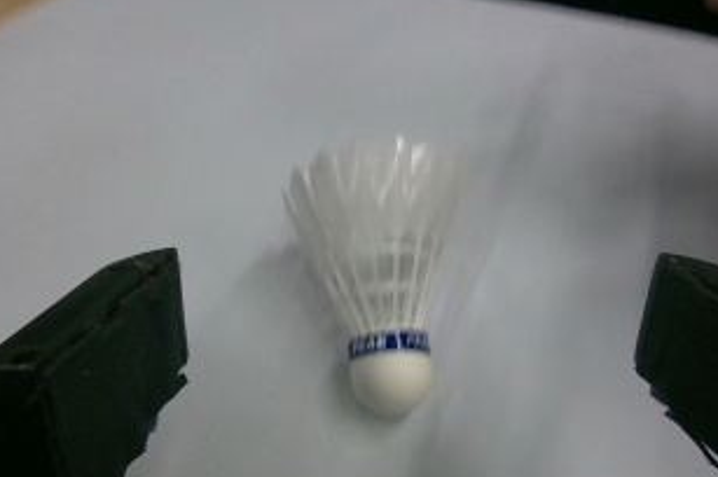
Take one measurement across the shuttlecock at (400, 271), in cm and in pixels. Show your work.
Real size: about 7.2 cm
Opposite edges: (355, 146), (432, 359)
Apparent size = sqrt((432 - 355)^2 + (359 - 146)^2) = 226 px
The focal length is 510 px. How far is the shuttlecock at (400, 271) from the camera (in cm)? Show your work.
Depth = focal length * real size / apparent size = 510 * 7.2 / 226 = 16.2 cm
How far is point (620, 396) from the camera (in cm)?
17.0
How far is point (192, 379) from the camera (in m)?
0.17
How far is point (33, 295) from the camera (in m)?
0.19
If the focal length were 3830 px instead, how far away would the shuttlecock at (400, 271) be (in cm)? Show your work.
Depth = focal length * real size / apparent size = 3830 * 7.2 / 226 = 122.0 cm
